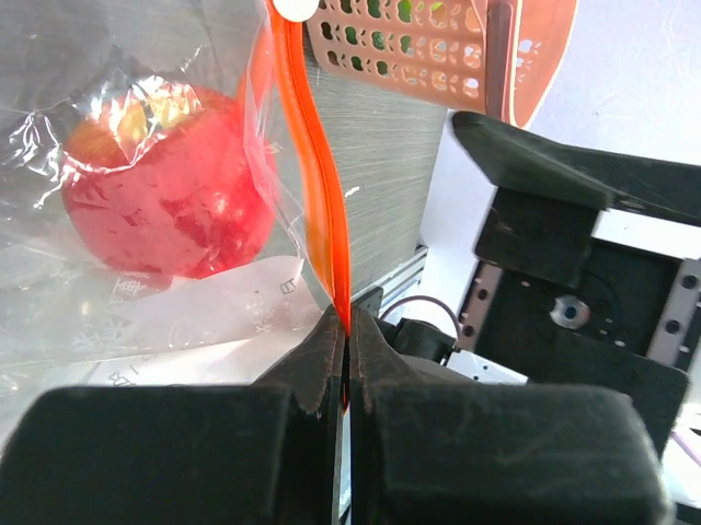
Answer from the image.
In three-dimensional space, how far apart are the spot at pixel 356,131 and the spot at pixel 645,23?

466 mm

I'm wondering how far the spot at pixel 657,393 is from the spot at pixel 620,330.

32 mm

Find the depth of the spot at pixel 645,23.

591 mm

